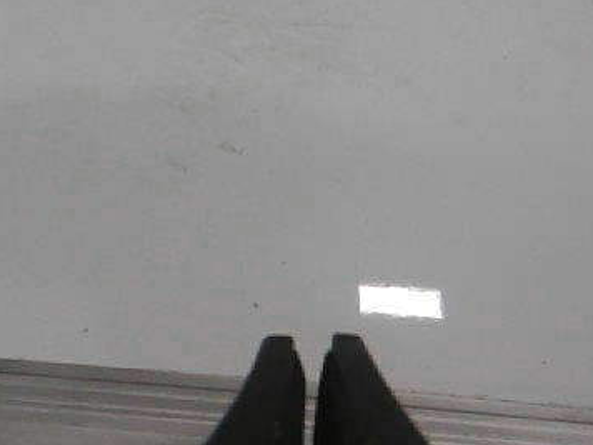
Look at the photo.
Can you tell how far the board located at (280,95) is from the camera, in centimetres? about 17.9 cm
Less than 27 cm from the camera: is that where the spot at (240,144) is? yes
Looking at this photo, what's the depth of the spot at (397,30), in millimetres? about 178 mm
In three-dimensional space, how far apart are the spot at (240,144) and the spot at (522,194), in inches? about 2.5 in
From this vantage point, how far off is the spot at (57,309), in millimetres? about 180 mm
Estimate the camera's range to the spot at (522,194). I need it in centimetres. about 17.8 cm
